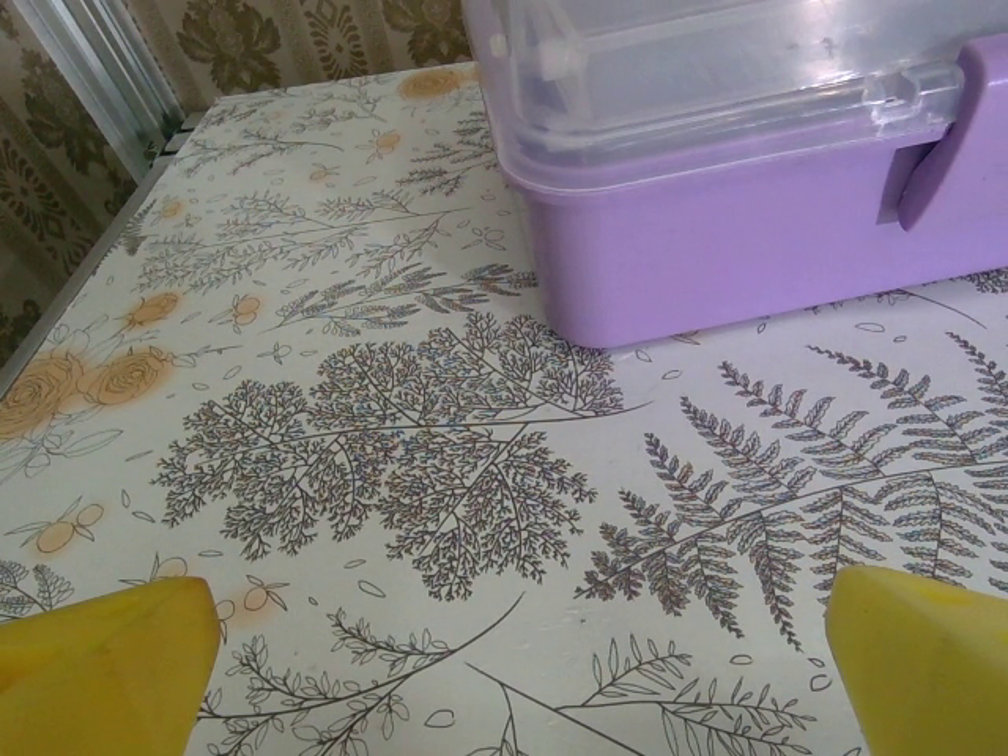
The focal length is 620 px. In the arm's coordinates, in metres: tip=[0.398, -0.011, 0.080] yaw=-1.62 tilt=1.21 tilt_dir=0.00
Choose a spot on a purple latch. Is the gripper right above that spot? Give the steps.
Purple latch: at (970, 129)
Spot straight below the gripper: (557, 717)
Offset right in the image ≈ 0.112 m
Offset up in the image ≈ 0.104 m
Image right, in the arm's axes = (cos(yaw), sin(yaw)) = (cos(-1.62), sin(-1.62)) = (-0.049, -0.999)
Image up, in the arm's axes = (-sin(yaw), cos(yaw)) = (0.999, -0.049)
Move = offset right × image right + offset up × image up = 0.112 × (-0.049, -0.999) + 0.104 × (0.999, -0.049) = (0.098, -0.117) m
Goal = tip + move = (0.398, -0.011) + (0.098, -0.117) = (0.496, -0.128) m
Distance to move = √(0.098² + (-0.117)²) = 0.153 m
Lined up (within 0.02 m)? 0.153 ≥ 0.02, so no
